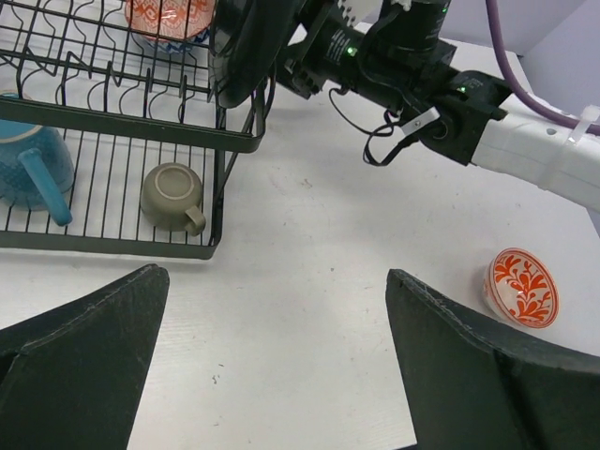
What's the camera's distance to the spot at [298, 307]? [centimeters] Leave out the unit. 49.8
Distance of the spot at [498, 338] from the lens? [centimeters] Leave out the unit. 8.2
If I drew a straight line from the spot at [498, 338] to the spot at [48, 429], how long would it be? [centimeters] Leave out the unit. 9.1
How distant is the spot at [33, 390] from the spot at [298, 307]? [centimeters] Leave out the unit. 43.5
